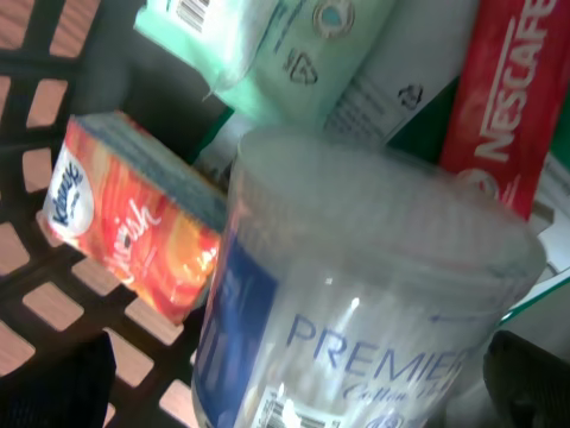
Robot, how far are your fingertips from the pale green pouch? Roughly is fine.
around 9 cm
